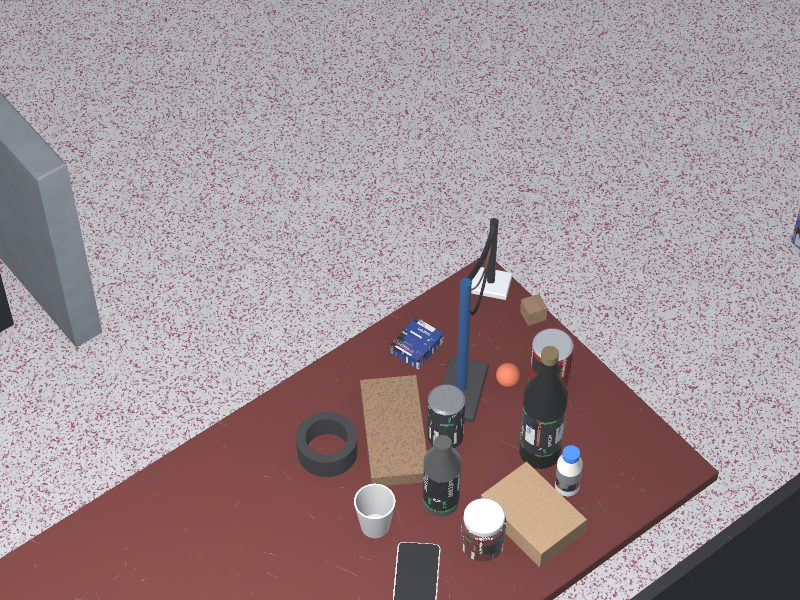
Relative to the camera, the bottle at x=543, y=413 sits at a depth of 3.25 m.
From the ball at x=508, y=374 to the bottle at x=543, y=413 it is 0.23 m.
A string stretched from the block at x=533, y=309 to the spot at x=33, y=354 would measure 1.32 m.
